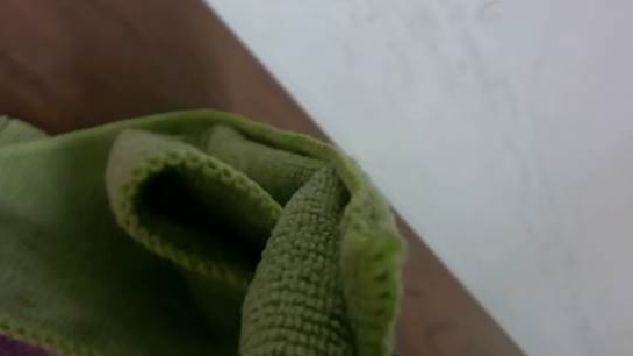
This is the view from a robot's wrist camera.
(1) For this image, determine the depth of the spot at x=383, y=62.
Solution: 32.2cm
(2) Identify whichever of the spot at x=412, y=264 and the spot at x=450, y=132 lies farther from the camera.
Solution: the spot at x=412, y=264
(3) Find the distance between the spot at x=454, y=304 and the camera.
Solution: 54.6cm
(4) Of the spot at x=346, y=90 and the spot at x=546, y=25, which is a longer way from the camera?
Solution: the spot at x=346, y=90
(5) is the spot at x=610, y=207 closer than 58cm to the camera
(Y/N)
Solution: Y
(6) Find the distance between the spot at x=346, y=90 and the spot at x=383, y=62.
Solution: 4.3cm
